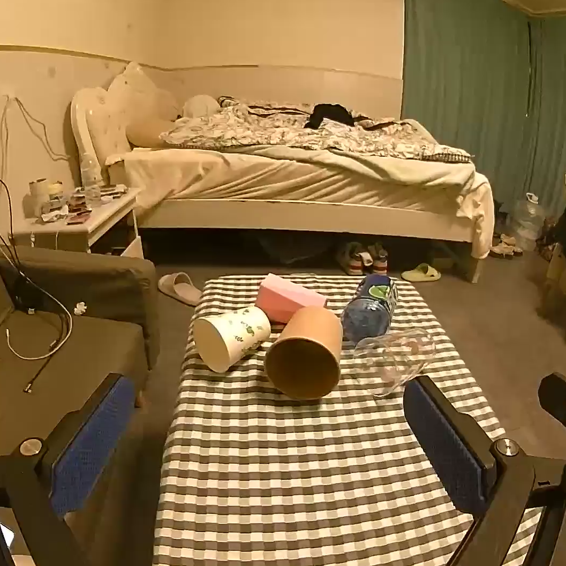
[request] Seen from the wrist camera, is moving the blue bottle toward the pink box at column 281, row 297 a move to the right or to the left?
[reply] left
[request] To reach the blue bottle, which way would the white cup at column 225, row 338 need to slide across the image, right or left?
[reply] right
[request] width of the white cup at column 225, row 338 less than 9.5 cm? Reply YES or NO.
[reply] YES
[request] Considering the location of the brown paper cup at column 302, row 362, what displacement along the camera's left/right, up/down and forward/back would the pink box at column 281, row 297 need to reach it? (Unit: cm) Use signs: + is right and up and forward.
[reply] (2.2, -7.5, -8.0)
